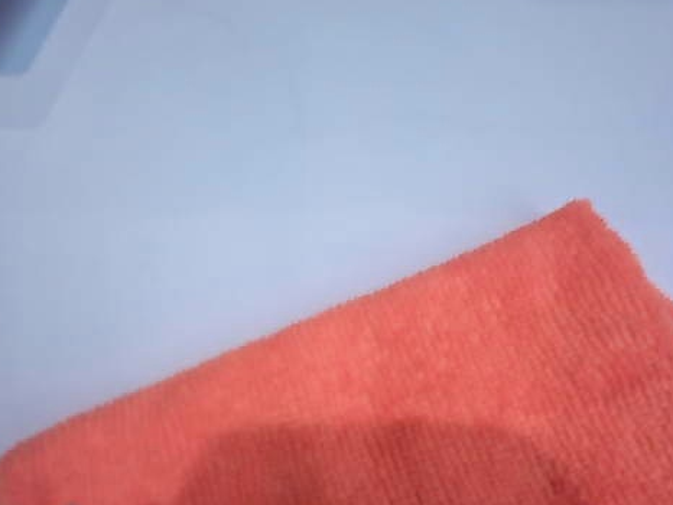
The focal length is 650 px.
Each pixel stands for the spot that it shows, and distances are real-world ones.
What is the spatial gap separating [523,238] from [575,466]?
60 mm

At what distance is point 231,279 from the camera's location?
0.182 meters

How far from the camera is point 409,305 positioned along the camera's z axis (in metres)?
0.161

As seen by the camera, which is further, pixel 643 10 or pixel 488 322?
pixel 643 10

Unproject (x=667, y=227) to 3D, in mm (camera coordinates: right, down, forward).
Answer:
(94, -7, 189)

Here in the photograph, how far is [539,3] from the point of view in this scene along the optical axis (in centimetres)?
25.1

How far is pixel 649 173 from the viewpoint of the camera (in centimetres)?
20.1

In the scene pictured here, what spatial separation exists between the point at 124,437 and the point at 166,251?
0.199 feet

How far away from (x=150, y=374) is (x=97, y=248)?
0.045 m

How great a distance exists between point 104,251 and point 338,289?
6.9 centimetres

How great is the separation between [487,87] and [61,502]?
17.7 centimetres

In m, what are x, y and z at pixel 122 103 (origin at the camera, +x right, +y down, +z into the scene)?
(-0.073, -0.051, 0.226)

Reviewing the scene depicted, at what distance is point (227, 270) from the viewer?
0.184 meters

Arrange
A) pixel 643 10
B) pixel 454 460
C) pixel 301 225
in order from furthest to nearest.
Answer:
1. pixel 643 10
2. pixel 301 225
3. pixel 454 460

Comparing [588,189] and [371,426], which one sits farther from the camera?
[588,189]

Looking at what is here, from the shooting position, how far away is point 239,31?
0.247 m

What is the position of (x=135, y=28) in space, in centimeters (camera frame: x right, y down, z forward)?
(-7.5, -8.3, 24.9)

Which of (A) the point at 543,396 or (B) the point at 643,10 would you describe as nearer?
(A) the point at 543,396

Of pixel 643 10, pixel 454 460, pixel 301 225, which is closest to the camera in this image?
pixel 454 460

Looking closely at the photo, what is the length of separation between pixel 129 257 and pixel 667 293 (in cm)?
14.8

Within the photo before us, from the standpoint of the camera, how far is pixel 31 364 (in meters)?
0.169

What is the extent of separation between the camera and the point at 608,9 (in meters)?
0.247

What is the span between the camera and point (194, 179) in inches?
8.05
